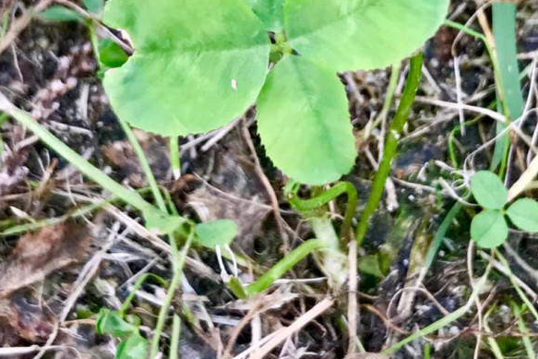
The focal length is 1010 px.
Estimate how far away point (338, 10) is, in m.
0.11
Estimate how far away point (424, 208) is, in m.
0.14
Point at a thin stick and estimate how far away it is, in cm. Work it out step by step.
Location: (352, 298)
Edges: (352, 239), (352, 353)
Apparent size = 353 − 239 = 114 px
Real size ≈ 1.5 cm
Distance = focal length × real size ÷ apparent size = 1010 × 1.5 ÷ 114 = 13.3 cm
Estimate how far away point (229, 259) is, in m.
0.14
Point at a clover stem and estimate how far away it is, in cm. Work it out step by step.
Location: (390, 145)
Edges: (359, 245), (422, 53)
Apparent size = √((422 − 359)² + (245 − 53)²) = 202 px
Real size ≈ 2.5 cm
Distance = focal length × real size ÷ apparent size = 1010 × 2.5 ÷ 202 = 12.5 cm
